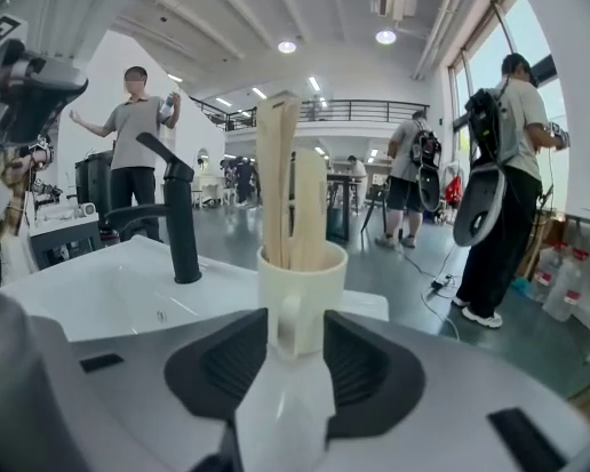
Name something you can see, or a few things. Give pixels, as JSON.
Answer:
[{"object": "cup", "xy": [302, 287]}]

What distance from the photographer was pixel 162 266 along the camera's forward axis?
0.951 feet

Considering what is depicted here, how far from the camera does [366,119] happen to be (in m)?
4.96

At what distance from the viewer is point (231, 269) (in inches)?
11.43

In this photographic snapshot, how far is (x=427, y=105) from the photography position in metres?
4.10

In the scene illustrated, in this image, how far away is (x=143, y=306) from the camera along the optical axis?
0.20 m

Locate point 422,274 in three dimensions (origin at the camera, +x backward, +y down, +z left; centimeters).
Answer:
(-128.2, 34.9, -109.8)

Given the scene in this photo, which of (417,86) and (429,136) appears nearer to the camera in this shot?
(429,136)

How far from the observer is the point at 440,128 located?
3.56 meters

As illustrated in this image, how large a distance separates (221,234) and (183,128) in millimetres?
2946

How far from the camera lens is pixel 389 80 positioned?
4.19 meters

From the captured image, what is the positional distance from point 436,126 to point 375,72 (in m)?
2.84

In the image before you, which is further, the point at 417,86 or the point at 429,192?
the point at 417,86

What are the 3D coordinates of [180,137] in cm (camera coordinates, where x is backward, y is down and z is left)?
(-302.9, -213.0, 253.9)

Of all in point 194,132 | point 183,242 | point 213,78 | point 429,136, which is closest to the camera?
point 183,242

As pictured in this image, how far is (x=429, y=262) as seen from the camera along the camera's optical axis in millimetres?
1502

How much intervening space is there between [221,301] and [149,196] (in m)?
1.52

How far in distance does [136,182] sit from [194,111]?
11.270 ft
